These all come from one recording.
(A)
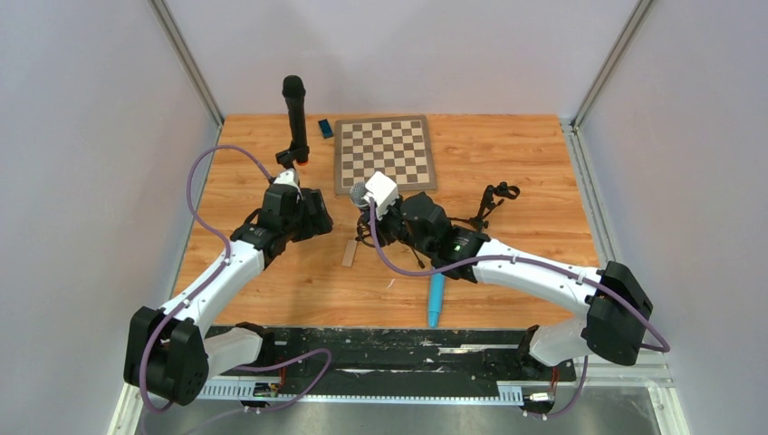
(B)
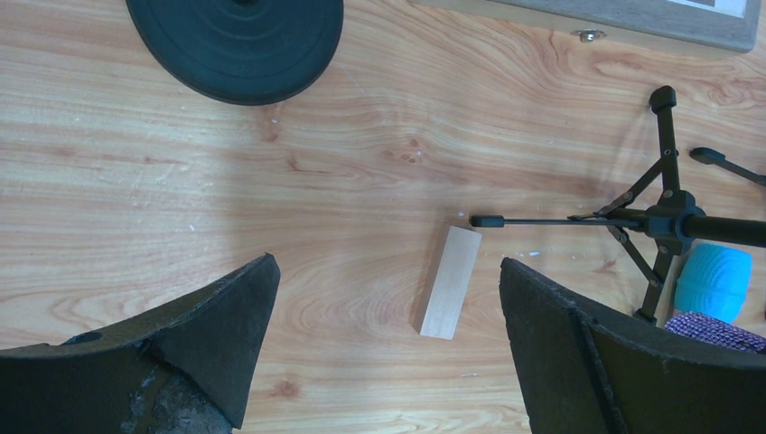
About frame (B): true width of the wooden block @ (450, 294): 3 cm
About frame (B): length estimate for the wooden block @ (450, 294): 7 cm
